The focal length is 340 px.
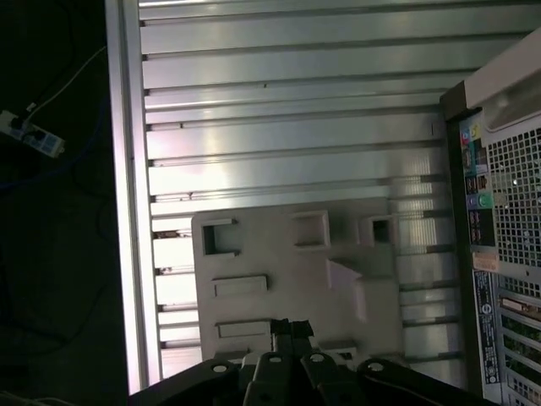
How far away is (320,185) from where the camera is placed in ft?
1.212

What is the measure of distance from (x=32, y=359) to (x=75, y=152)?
0.738 m

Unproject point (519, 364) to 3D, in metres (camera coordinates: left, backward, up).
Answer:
(-0.242, -0.321, -0.153)

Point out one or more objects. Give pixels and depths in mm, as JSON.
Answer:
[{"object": "grey holder tray", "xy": [278, 253], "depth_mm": 357}]

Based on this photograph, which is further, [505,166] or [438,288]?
[438,288]

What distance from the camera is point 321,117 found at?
37.4 cm

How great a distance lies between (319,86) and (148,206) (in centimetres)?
23.1

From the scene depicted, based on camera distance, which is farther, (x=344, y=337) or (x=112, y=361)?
(x=112, y=361)

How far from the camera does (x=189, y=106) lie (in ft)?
1.211

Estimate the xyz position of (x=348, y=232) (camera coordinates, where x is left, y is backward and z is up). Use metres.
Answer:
(-0.085, -0.362, -0.027)

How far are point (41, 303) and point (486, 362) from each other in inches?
51.88

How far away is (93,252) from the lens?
1.166 m

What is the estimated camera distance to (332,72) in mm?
373

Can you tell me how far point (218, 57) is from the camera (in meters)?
0.371

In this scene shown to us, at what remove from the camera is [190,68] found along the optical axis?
0.369 meters

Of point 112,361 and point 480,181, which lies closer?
point 480,181

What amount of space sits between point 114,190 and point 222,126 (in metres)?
0.948

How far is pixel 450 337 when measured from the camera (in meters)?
0.367
